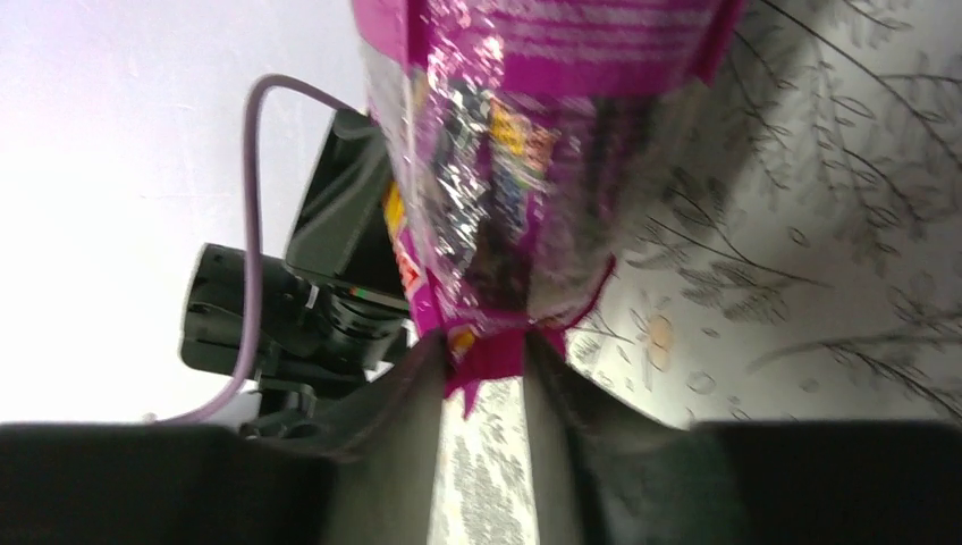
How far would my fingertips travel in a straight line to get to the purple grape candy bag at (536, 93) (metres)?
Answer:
0.082m
